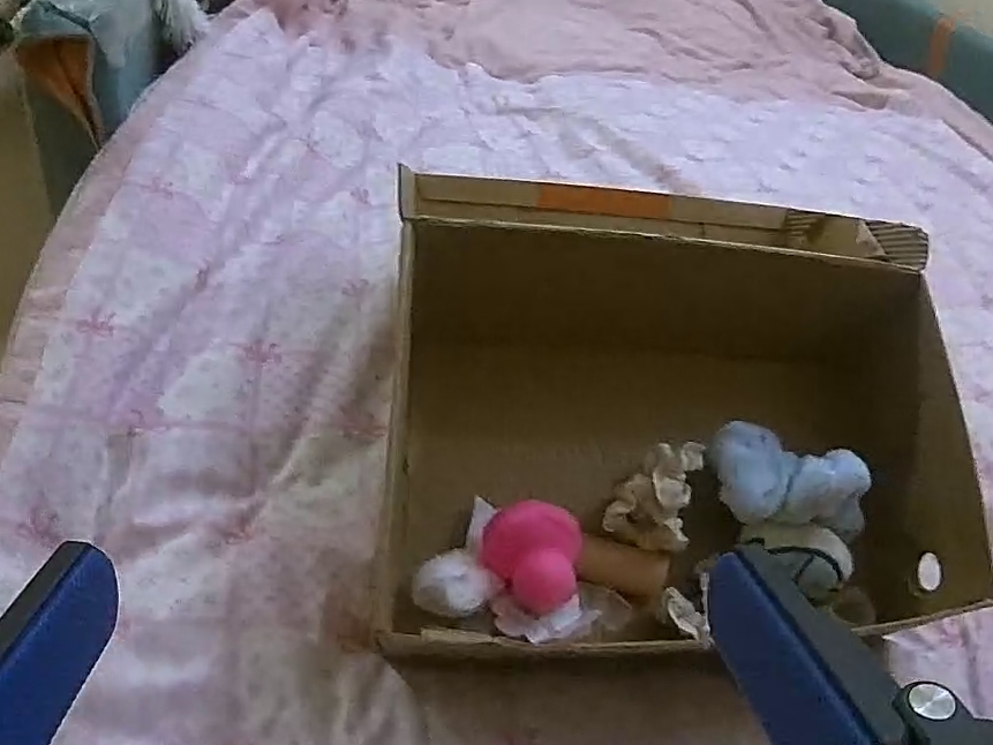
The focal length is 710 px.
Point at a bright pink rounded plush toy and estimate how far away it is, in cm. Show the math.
Location: (532, 540)
Opposite edges: (505, 581), (575, 519)
Size in the image = √((575 − 505)² + (581 − 519)²) = 94 px
True size ≈ 4.2 cm
Depth = focal length × true size ÷ size in the image = 710 × 4.2 ÷ 94 = 31.7 cm
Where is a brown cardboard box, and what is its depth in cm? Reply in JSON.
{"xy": [570, 326], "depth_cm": 38.3}
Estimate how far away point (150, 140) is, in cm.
52.0
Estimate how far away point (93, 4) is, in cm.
48.4
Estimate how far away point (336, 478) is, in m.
0.380
